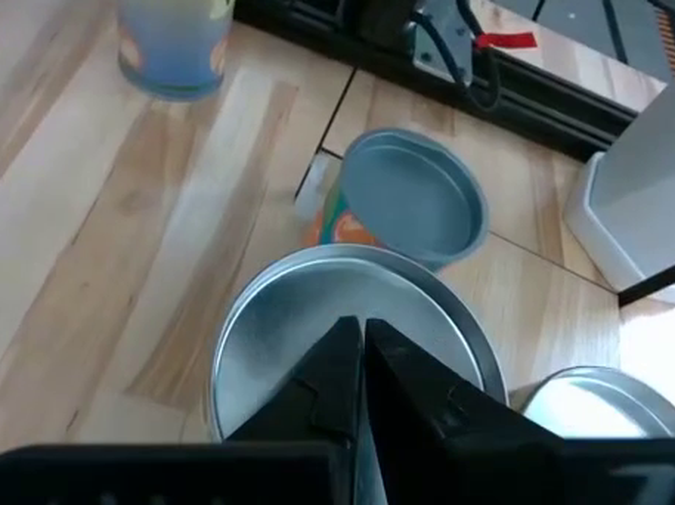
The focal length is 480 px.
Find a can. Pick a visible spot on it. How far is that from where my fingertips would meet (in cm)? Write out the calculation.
Where the fingertips would meet: pixel (370, 346), depth ≈ 10.9 cm
Can: pixel (172, 30), depth ≈ 26.5 cm
Forward = object depth − fingertip depth = 26.5 − 10.9 = 15.6 cm
Right of the fingertips ≈ -9.4 cm
Down from the fingertips ≈ -14.7 cm
Distance = √(forward² + right² + down²) = √(15.6² + (-9.4)² + (-14.7)²) = 23.4 cm
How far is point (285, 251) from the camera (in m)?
0.28
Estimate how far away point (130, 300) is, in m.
0.24
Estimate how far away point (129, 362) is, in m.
0.22
